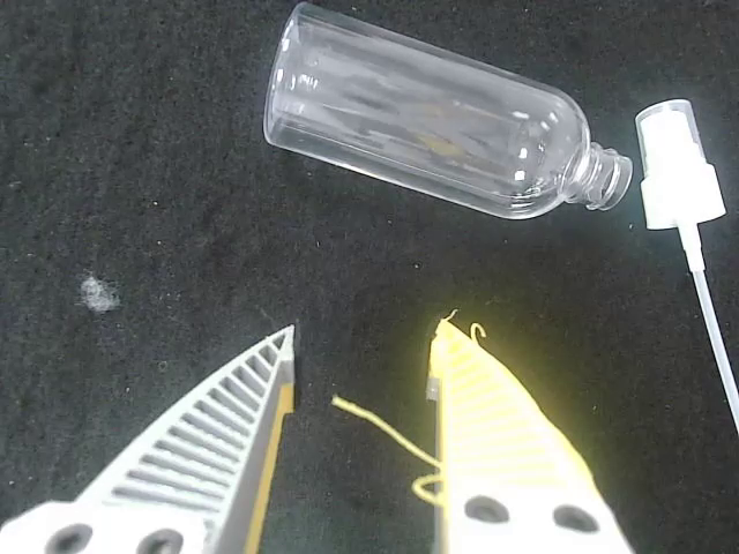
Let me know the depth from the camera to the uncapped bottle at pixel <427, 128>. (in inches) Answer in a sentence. Looking through the camera, the uncapped bottle at pixel <427, 128> is about 6 in away.
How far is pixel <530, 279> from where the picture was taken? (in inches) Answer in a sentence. The range from the camera to pixel <530, 279> is 7 in.
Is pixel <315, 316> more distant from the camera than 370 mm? no
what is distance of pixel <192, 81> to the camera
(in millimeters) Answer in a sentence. Pixel <192, 81> has a depth from the camera of 179 mm.
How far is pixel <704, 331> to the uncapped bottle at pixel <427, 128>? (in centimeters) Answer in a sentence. Pixel <704, 331> and the uncapped bottle at pixel <427, 128> are 13 cm apart.
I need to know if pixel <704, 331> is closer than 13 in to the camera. yes
